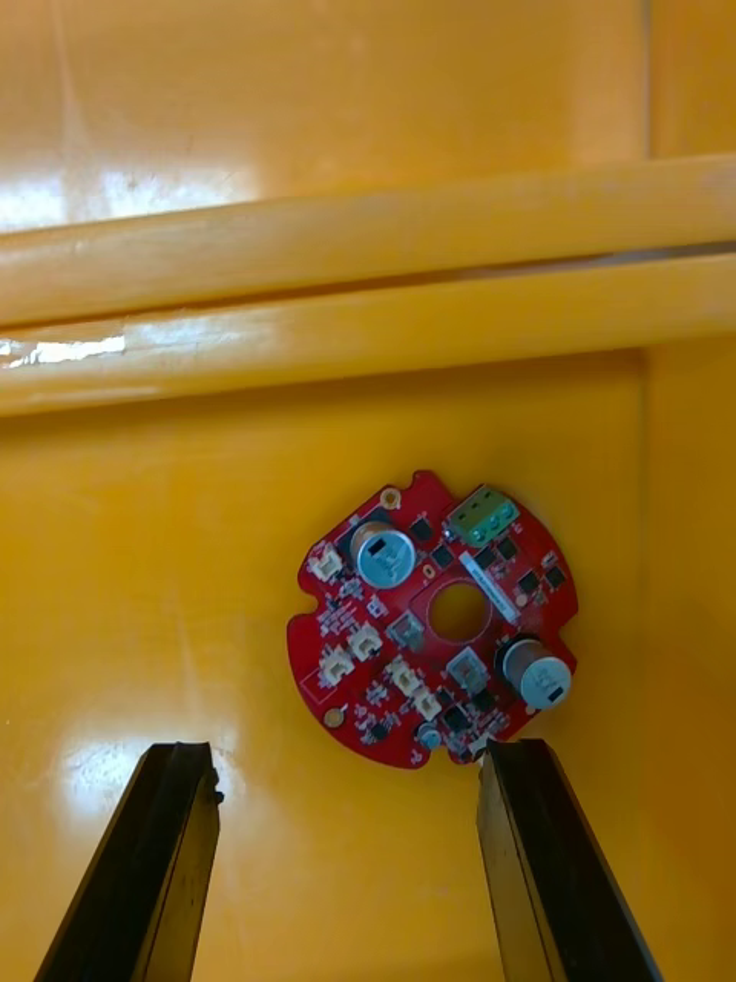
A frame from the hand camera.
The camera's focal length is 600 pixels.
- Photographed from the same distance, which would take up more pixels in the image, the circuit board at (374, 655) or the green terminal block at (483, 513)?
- the circuit board
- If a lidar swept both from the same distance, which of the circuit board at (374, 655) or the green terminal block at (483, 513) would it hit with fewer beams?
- the green terminal block
